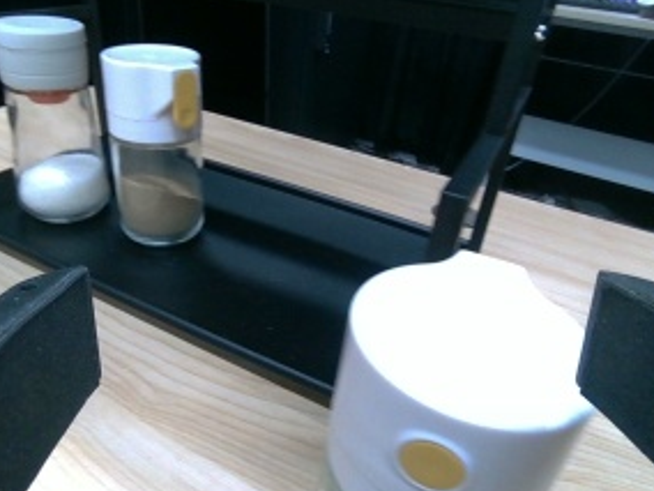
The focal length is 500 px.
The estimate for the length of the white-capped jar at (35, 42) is 13.8 centimeters.
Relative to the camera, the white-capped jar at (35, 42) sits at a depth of 30.3 centimeters.
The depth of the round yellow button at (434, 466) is 10.5 centimeters.
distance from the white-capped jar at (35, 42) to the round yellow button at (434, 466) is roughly 32.1 centimeters
